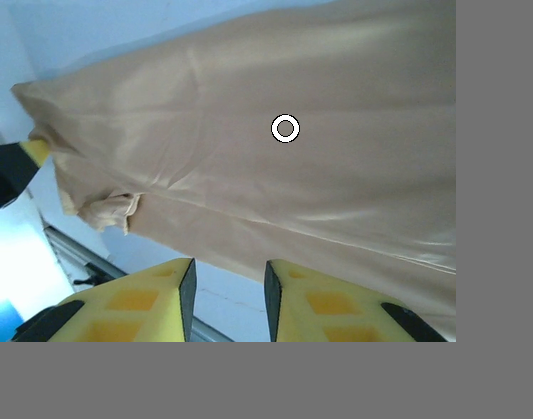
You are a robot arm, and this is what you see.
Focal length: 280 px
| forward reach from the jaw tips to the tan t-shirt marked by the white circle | 0.09 m |
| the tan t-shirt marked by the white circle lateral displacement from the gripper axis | 0.03 m to the right |
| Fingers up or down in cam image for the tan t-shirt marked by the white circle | up |
